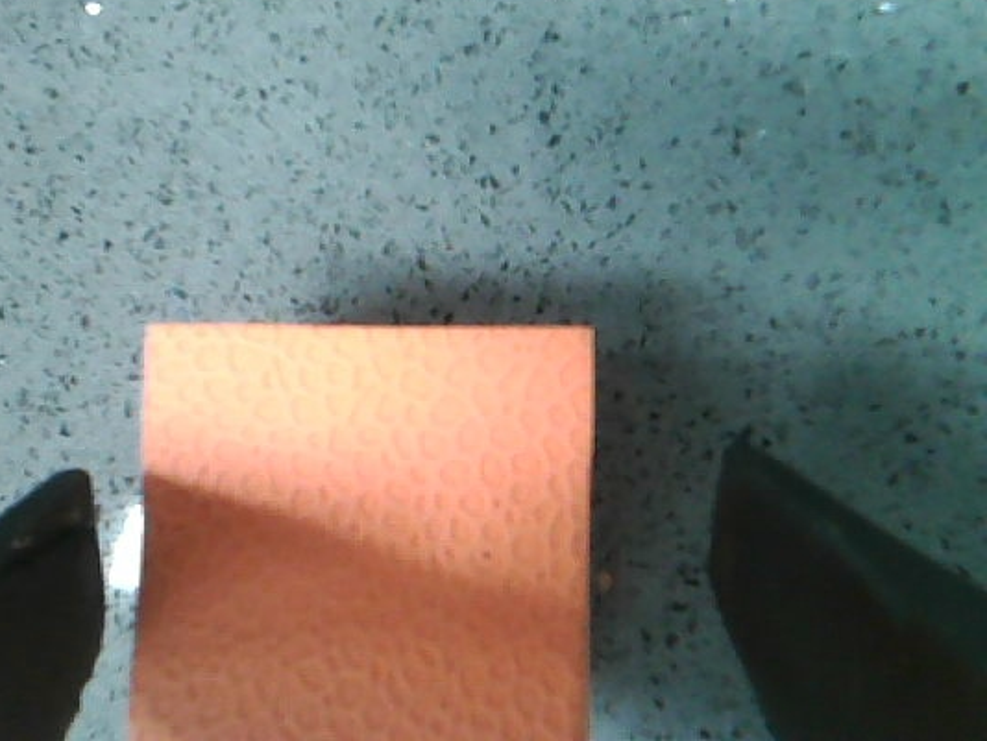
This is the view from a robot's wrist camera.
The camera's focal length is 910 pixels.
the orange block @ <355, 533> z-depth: 115 millimeters
